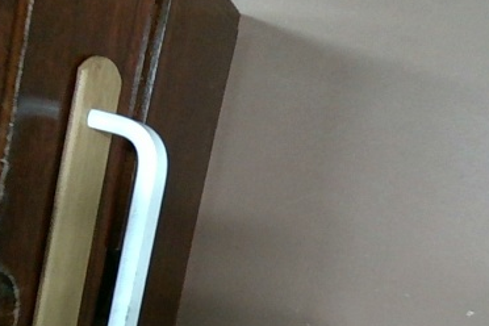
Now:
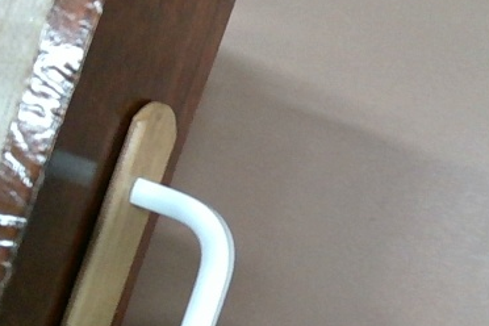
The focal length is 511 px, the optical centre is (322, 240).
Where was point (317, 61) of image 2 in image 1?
[404, 41]
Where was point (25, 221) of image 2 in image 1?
moved
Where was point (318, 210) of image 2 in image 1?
[415, 172]
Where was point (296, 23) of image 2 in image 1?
[383, 9]
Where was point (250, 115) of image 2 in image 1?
[350, 95]
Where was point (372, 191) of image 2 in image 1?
[461, 151]
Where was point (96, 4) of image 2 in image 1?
moved
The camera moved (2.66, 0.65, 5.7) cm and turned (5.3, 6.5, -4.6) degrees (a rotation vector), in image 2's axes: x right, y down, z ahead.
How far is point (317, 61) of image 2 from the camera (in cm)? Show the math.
In image 1: (404, 41)
Lens distortion: small
With the camera's turn undone = (404, 41) rotated by (-5.3, -6.5, 4.6) degrees = (357, 100)
Shift in x = 357 − 317 = 40 px
Pixels from centre = 357 − 322 = 35 px
Depth = (focal length × move right − pixels from centre × move ahead) / shift = (511 × 2.66 − 35 × 5.7) / 40 = (1359.26 − 199.5) / 40 = 1159.76 / 40 = 29.0 cm
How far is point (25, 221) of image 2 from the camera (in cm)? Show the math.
In image 1: it moved, so can't triangulate
Depth by eye ≈ 10.6 cm
